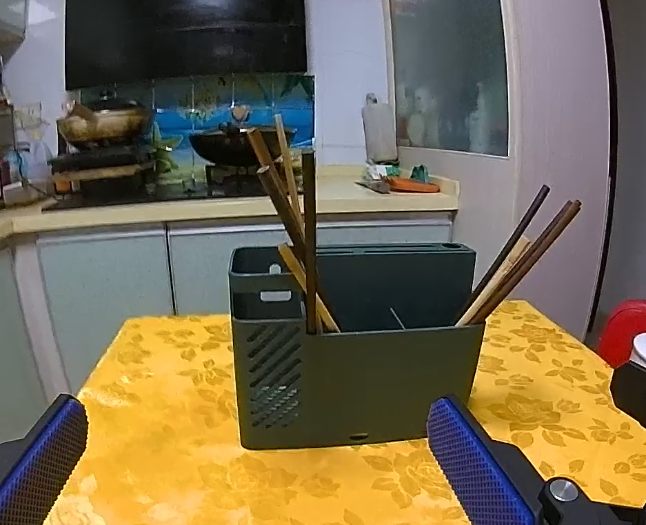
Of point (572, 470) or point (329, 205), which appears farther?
point (329, 205)

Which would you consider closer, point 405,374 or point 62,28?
point 405,374

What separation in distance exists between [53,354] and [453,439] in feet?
4.07

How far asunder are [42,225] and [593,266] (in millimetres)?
1416

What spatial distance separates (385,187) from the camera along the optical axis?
3.734 ft

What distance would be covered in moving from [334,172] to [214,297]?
2.424ft

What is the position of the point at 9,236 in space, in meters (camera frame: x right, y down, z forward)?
(-0.817, -0.081, 0.900)

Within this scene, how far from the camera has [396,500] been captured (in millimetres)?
291

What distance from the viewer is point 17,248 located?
36.16 inches

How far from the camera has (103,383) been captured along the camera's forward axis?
42.6 cm

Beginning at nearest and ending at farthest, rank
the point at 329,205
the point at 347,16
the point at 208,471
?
the point at 208,471, the point at 329,205, the point at 347,16

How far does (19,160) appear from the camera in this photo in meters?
1.19

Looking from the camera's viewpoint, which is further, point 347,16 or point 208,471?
point 347,16

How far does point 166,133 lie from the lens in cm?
143.4

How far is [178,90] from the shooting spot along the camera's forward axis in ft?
4.58

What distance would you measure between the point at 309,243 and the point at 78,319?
39.06 inches

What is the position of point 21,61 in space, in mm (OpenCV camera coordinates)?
(-1131, -816, 1211)

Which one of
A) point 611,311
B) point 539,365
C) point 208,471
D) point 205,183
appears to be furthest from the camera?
point 611,311

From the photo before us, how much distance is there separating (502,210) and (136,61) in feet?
3.95

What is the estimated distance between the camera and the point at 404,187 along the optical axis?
1159mm

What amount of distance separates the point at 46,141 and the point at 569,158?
5.493ft

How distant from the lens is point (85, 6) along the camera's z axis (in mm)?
1114

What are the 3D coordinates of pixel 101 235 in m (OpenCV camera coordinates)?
(-0.548, -0.073, 0.959)
